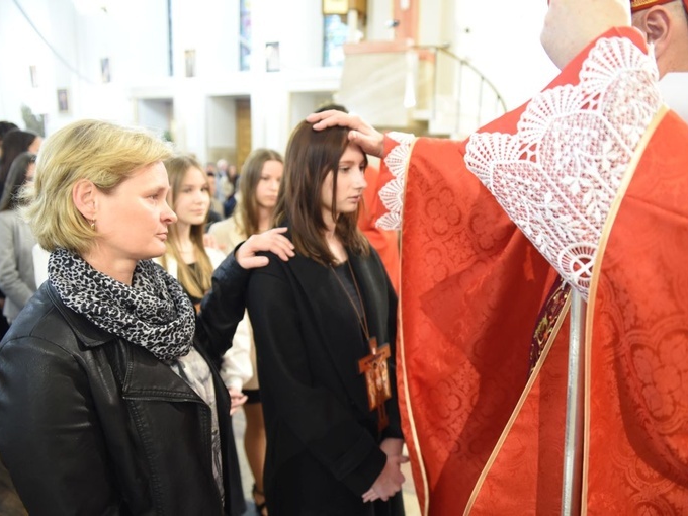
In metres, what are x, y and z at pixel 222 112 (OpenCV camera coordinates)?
(-2.83, -3.38, 11.13)

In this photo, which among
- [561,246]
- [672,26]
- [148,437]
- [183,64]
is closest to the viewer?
[561,246]

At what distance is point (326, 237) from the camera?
1619 millimetres

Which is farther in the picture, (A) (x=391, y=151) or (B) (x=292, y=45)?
(B) (x=292, y=45)

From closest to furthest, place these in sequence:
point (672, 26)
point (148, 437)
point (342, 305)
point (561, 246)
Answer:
1. point (561, 246)
2. point (672, 26)
3. point (148, 437)
4. point (342, 305)

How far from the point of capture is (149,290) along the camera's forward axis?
120 cm

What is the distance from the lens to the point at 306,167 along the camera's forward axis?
153 centimetres

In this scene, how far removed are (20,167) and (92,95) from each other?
6.10 ft

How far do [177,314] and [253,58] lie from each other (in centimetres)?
950

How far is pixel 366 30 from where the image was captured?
9.98m

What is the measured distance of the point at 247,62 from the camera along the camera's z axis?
32.1ft

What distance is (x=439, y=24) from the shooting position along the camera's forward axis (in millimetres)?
8498

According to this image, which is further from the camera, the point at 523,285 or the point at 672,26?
the point at 523,285

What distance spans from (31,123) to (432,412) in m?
3.47

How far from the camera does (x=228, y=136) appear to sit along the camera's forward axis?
11664mm

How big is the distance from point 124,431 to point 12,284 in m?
2.21

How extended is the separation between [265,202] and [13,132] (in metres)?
1.65

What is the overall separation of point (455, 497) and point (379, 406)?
19.6 inches

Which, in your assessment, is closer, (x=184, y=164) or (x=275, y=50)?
(x=184, y=164)

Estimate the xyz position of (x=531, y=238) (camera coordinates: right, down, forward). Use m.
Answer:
(0.29, -0.03, 0.72)

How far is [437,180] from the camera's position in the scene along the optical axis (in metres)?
1.13

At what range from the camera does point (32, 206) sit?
114cm

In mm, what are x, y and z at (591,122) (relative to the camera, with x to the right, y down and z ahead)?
(337, -184, 631)
